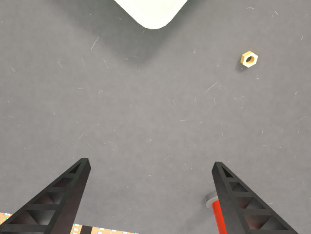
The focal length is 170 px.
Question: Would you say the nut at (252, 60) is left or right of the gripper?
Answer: right

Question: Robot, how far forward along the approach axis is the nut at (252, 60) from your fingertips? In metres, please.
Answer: 0.186

